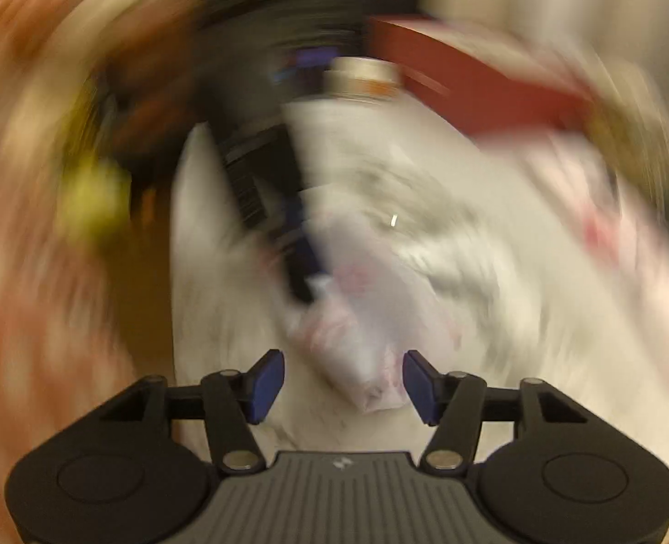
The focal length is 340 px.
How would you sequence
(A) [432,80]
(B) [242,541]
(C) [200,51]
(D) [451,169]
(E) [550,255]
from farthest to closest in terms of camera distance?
1. (A) [432,80]
2. (D) [451,169]
3. (E) [550,255]
4. (C) [200,51]
5. (B) [242,541]

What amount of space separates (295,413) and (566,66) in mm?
763

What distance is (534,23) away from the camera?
1.357 metres

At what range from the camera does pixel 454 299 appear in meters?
0.238

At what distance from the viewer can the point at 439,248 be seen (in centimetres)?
26.9

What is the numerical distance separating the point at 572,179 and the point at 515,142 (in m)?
0.112

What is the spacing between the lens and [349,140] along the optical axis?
0.371m

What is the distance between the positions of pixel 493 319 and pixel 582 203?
207 millimetres

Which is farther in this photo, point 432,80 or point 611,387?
point 432,80

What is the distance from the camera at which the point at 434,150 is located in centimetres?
36.5

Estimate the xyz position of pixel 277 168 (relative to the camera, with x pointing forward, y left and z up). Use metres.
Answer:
(0.173, 0.030, 0.055)

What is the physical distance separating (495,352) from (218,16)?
0.261 metres

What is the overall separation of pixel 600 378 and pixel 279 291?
0.823ft

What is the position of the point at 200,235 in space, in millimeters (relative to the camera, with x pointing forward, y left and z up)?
(274, 114, 31)

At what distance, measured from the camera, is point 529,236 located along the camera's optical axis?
0.930 feet

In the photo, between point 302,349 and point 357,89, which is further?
point 357,89

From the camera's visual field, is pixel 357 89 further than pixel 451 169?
Yes

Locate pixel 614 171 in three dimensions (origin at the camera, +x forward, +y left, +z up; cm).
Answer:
(37.4, -42.4, 15.9)

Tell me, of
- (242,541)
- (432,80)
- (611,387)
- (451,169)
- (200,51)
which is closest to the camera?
(242,541)

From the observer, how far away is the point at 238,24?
0.131 meters

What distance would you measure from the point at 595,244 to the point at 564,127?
0.257 metres

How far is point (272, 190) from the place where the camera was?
0.176 metres

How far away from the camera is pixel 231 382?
0.302 feet
